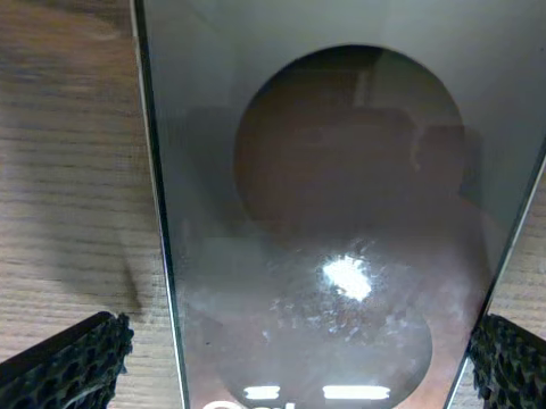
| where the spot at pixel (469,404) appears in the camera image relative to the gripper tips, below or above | below |
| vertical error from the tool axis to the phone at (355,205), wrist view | up by 0.034 m |
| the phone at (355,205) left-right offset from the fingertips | right by 0.014 m |
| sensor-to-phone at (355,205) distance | 0.087 m |
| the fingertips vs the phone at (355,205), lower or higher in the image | lower |
